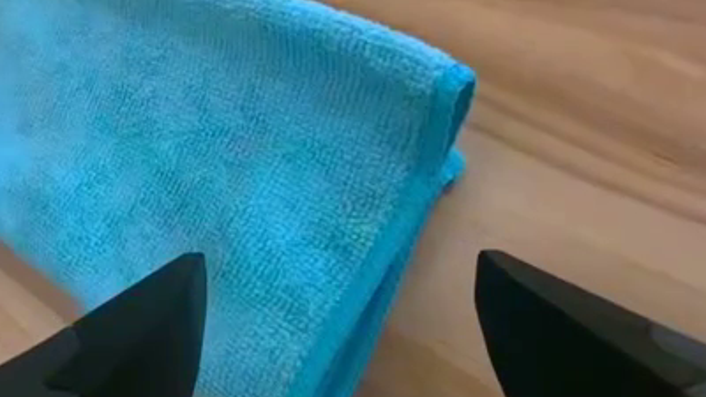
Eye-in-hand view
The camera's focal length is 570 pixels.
Question: Less than 6.1 cm from the camera: is that where the surface at x=263, y=163 is? Reply YES or NO.
Answer: NO

Question: Looking at this photo, what's the depth of the surface at x=318, y=292? Measure in cm.
Answer: 13.3

Question: Camera-to-surface at x=413, y=281 range? Measure in cm.
Answer: 14.1

